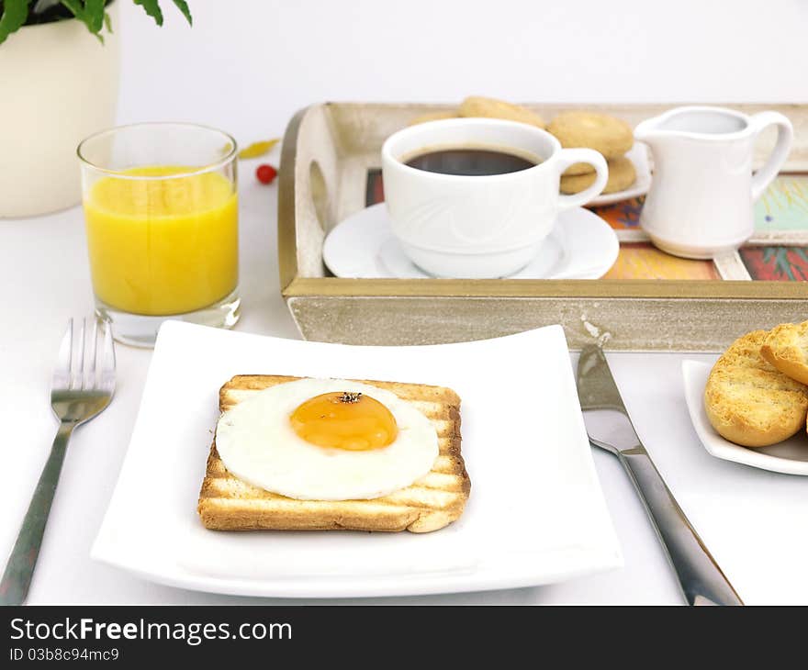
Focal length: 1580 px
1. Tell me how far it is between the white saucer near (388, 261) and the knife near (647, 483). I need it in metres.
Approximately 0.221 metres.
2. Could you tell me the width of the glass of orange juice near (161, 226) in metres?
Just about 0.075 metres.
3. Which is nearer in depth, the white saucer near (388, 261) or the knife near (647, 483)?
The knife sits closer.
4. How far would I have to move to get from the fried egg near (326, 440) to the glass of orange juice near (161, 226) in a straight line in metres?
Around 0.189 metres.
